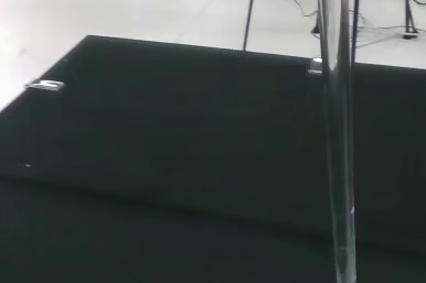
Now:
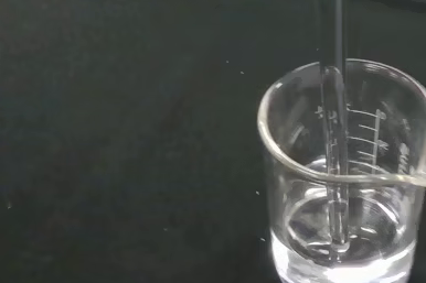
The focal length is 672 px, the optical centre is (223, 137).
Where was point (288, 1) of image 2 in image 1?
[177, 222]
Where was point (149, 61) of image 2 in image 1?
[71, 278]
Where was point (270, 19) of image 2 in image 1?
[164, 238]
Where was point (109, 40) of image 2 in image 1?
[38, 262]
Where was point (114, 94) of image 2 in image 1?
out of view
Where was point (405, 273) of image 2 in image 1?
out of view
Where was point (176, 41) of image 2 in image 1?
[91, 260]
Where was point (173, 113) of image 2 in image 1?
out of view
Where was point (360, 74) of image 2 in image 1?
out of view
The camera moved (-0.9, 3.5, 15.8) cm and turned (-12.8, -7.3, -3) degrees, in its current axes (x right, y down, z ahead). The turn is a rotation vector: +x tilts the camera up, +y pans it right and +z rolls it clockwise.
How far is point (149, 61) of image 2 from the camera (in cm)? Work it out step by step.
Same point in image 1: (71, 278)
Lens distortion: small
Without the rotation = (71, 278) rotated by (12.8, 7.3, 3) degrees = (158, 119)
Shift in y = 119 − 61 = 58 px
Pixels from centre = 119 − 137 = -18 px
Depth = (focal length × move down − pixels from centre × move ahead) / shift = (672 × 3.5 − (-18) × 15.8) / 58 = (2352 − (-284.4)) / 58 = 2636.4 / 58 = 45.5 cm
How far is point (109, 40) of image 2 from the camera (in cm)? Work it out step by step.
Same point in image 1: (38, 262)
Lens distortion: small
Without the rotation = (38, 262) rotated by (12.8, 7.3, 3) degrees = (128, 102)
Shift in y = 102 − 40 = 62 px
Pixels from centre = 102 − 137 = -35 px
Depth = (focal length × move down − pixels from centre × move ahead) / shift = (672 × 3.5 − (-35) × 15.8) / 62 = (2352 − (-553)) / 62 = 2905 / 62 = 46.9 cm
